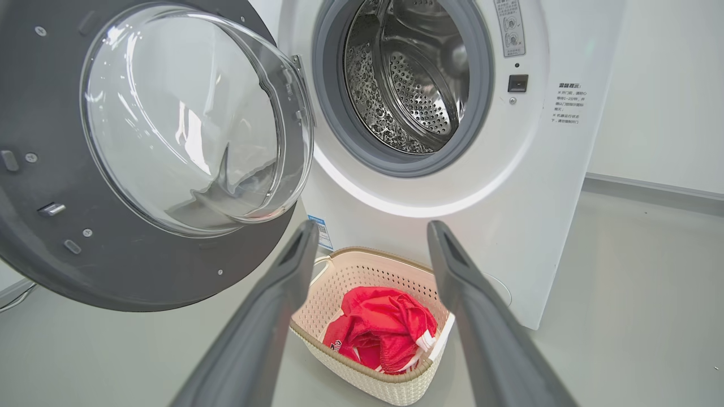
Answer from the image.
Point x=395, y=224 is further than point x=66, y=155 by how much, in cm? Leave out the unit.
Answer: 37
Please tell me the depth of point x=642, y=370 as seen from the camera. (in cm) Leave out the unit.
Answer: 44
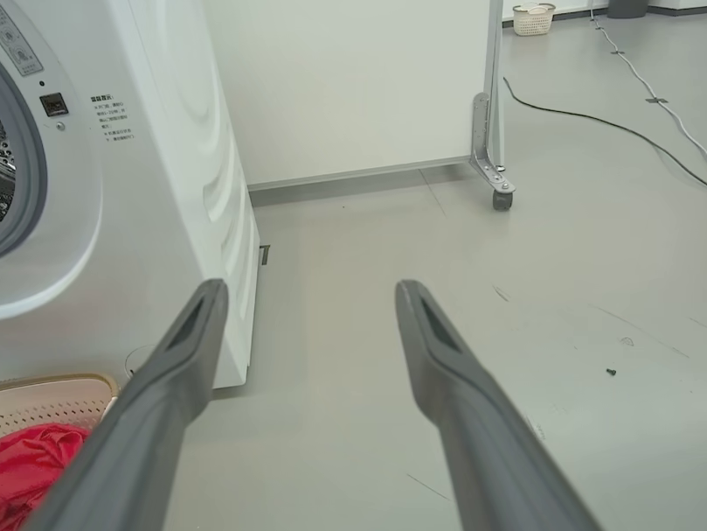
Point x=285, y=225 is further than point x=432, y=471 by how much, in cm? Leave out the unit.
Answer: 53
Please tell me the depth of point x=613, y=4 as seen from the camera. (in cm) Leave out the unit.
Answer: 306
